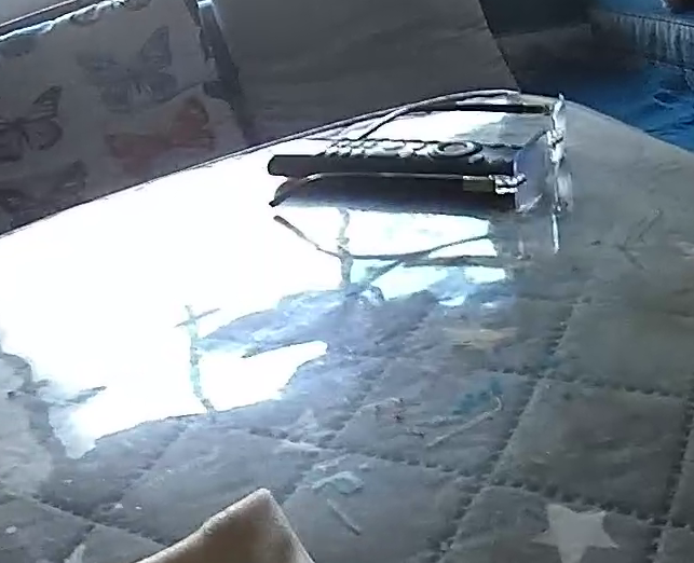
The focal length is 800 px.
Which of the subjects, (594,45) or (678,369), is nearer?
(678,369)

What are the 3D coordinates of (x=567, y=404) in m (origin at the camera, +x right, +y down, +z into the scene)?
(0.069, 0.037, 0.244)

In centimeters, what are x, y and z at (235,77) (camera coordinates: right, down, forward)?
(-24.7, -47.2, 177.6)

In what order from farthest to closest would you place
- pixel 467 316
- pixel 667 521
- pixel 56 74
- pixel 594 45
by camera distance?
pixel 594 45, pixel 56 74, pixel 467 316, pixel 667 521

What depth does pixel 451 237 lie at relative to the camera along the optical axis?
372 mm

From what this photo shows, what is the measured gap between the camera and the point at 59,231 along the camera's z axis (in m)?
0.51

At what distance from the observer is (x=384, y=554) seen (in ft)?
0.65

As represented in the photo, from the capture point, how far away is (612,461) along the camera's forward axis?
21.6 centimetres

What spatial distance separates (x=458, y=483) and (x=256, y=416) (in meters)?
0.08

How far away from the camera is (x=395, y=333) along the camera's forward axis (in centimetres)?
30.2

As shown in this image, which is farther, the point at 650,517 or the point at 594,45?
the point at 594,45

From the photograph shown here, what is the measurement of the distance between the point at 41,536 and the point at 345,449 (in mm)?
101

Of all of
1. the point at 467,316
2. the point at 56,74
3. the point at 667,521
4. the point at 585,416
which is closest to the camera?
the point at 667,521

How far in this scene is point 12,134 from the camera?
163.5 cm

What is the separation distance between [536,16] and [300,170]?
1.65 metres

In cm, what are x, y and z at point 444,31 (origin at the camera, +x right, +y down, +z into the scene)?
(22.1, -58.9, 179.9)

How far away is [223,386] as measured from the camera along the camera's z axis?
29.2 centimetres

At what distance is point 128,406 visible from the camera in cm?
29.3

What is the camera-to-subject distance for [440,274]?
34.1 centimetres

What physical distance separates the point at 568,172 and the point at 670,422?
225 mm

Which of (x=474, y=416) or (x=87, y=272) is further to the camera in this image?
(x=87, y=272)

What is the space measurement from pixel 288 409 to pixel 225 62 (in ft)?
5.34

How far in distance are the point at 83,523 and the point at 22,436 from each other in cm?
7.2
